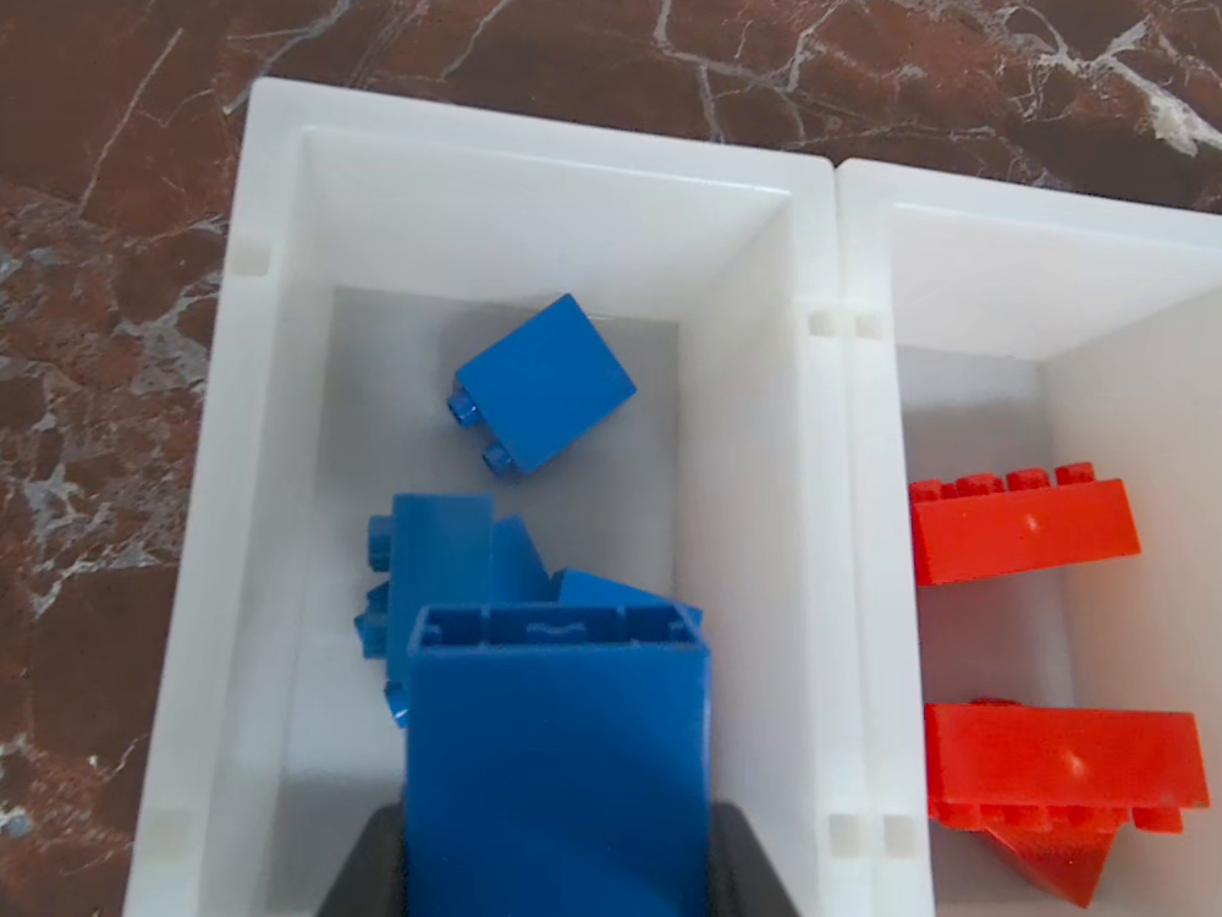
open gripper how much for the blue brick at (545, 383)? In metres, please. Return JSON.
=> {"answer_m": 0.038}
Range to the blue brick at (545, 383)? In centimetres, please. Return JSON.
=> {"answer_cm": 21.7}
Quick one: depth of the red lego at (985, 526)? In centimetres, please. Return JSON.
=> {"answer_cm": 21.2}
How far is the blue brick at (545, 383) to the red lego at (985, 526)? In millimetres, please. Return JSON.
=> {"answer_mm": 118}
